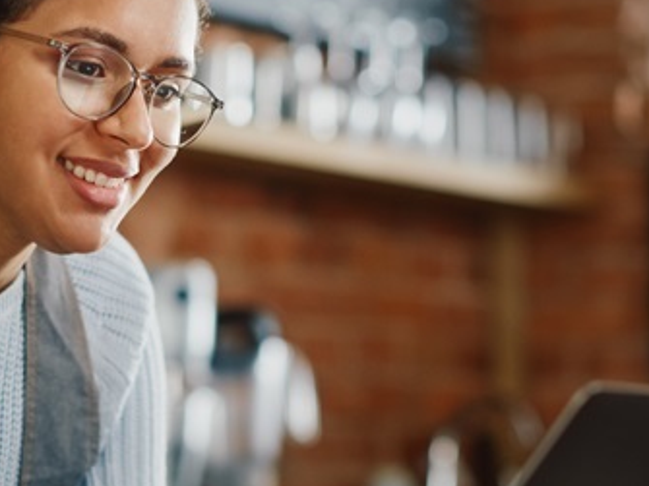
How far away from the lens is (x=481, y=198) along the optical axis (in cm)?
422

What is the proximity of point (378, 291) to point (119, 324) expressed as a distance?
241 cm

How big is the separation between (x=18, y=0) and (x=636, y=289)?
2826 mm

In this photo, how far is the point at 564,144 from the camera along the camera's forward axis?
14.4ft

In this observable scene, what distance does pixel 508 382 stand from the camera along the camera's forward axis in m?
4.47

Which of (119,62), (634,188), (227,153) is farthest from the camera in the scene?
(634,188)

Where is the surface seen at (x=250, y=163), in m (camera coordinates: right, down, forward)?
(-0.14, -0.15, 3.85)

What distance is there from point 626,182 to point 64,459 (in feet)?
8.90

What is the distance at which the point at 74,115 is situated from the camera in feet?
5.51

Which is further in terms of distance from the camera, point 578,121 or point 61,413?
point 578,121

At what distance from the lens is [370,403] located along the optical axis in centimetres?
425

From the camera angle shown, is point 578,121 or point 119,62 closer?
point 119,62

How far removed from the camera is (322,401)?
4125 millimetres

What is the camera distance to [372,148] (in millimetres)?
3927

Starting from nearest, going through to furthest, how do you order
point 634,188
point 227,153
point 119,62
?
point 119,62, point 227,153, point 634,188

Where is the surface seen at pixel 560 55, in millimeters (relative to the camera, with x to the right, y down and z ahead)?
(505, -401, 4458)

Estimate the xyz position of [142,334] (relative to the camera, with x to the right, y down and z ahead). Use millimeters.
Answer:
(-170, 85, 1929)

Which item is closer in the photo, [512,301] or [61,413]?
[61,413]

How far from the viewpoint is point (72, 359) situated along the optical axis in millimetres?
1849

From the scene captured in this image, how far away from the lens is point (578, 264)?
4.45 meters

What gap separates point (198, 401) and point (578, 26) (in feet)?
4.74

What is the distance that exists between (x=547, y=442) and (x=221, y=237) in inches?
113

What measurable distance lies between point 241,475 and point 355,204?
34.0 inches
